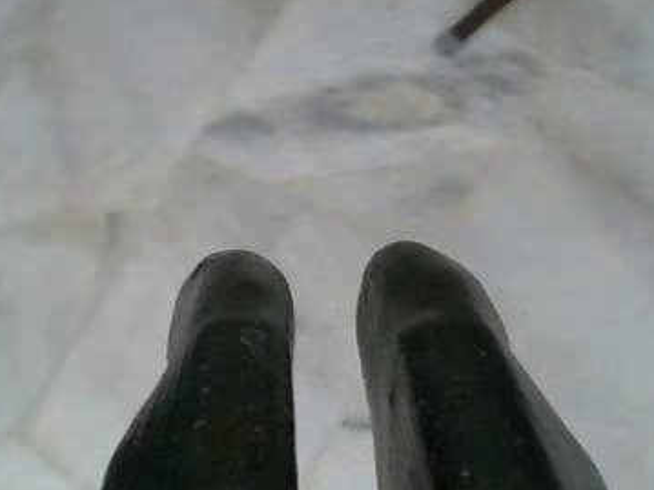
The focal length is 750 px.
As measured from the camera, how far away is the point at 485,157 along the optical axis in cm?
81.8

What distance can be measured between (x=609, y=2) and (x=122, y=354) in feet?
2.257

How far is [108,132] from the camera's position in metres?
0.944

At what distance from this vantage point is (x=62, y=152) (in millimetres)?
951

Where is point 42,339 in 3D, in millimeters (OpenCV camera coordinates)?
(-345, 114, 870)

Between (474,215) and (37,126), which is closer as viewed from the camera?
(474,215)

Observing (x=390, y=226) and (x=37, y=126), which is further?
(x=37, y=126)

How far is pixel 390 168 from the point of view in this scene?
0.838 meters

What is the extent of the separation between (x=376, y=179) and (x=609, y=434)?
35.2 centimetres

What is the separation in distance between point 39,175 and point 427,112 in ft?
1.664

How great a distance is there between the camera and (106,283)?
0.874 m

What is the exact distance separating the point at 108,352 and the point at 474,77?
52.8 cm

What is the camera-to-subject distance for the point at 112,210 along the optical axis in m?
0.905

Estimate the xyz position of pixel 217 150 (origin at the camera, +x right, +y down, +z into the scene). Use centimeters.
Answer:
(-13.6, -11.7, 89.8)

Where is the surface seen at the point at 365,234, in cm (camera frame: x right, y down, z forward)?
(4.0, -1.3, 82.0)

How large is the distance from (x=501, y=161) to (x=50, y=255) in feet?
1.821

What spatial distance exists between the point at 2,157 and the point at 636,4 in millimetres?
816

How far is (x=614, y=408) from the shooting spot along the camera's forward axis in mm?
689

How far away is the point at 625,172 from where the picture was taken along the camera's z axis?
781 millimetres

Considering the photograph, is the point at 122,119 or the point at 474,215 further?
the point at 122,119

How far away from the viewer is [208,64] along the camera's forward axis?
94.1cm
